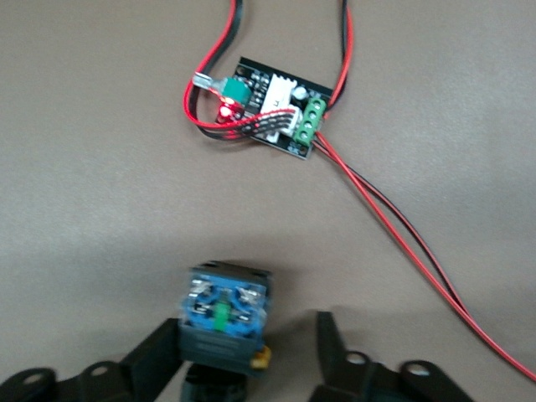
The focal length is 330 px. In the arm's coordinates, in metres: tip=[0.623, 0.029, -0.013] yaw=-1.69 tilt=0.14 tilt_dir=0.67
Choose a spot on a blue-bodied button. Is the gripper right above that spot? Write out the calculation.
Blue-bodied button: pixel (222, 315)
Going straight down, the gripper lands at: (250, 327)
Offset right in the image ≈ -0.004 m
Offset up in the image ≈ 0.019 m
Image right, in the arm's axes = (cos(yaw), sin(yaw)) = (cos(-1.69), sin(-1.69)) = (-0.119, -0.993)
Image up, in the arm's axes = (-sin(yaw), cos(yaw)) = (0.993, -0.119)
Move = offset right × image right + offset up × image up = -0.004 × (-0.119, -0.993) + 0.019 × (0.993, -0.119) = (0.019, 0.002) m
Target = tip + move = (0.623, 0.029) + (0.019, 0.002) = (0.642, 0.031) m
Distance to move = √(0.019² + 0.002²) = 0.019 m
Lined up (within 0.02 m)? 0.019 < 0.02, so yes
